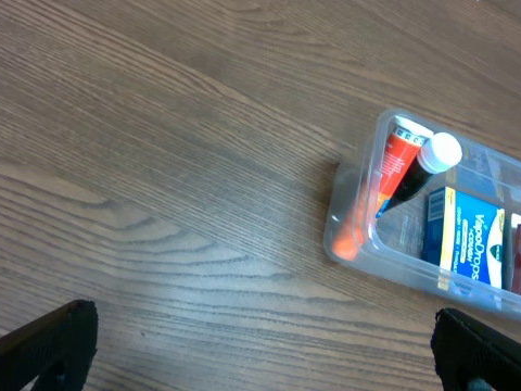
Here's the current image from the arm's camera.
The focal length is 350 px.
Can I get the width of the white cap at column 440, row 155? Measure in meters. 0.03
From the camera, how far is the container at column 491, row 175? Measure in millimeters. 355
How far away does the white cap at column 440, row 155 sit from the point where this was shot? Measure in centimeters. 29
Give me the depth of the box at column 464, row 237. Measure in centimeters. 37
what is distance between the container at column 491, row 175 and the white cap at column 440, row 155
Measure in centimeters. 11
